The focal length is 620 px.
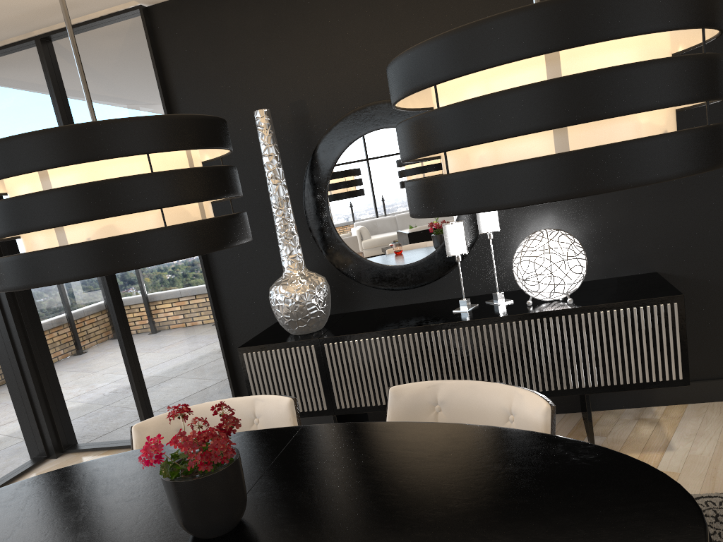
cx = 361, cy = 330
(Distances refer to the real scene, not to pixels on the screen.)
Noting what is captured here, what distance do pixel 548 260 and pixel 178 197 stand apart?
2.16 m

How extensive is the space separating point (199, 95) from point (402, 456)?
2883mm

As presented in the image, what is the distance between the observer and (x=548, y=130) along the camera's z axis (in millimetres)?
855

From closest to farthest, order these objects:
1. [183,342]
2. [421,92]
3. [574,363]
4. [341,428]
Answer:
[421,92] → [341,428] → [574,363] → [183,342]

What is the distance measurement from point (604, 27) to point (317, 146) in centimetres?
292

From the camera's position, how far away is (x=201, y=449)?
1394 millimetres

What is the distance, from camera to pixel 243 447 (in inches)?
77.1

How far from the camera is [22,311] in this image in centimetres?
436

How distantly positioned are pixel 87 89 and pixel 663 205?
2932 mm

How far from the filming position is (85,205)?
3.55 feet

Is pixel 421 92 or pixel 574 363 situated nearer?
pixel 421 92

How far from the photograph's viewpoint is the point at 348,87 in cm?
350

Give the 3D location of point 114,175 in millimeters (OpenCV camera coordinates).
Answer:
(-458, -288, 1154)

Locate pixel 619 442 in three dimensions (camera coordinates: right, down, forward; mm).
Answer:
(1319, 573, 3184)

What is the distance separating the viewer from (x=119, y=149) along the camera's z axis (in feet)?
3.57

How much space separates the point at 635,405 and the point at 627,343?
0.80 meters

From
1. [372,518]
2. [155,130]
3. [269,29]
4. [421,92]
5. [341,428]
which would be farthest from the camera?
[269,29]

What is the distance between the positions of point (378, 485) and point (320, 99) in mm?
2644

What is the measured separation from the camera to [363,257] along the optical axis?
3.71m

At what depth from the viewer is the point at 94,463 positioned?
6.78 feet

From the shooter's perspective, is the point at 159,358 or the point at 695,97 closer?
the point at 695,97

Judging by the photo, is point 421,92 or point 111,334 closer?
point 421,92

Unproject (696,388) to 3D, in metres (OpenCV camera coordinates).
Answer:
(1.85, 0.32, 3.45)
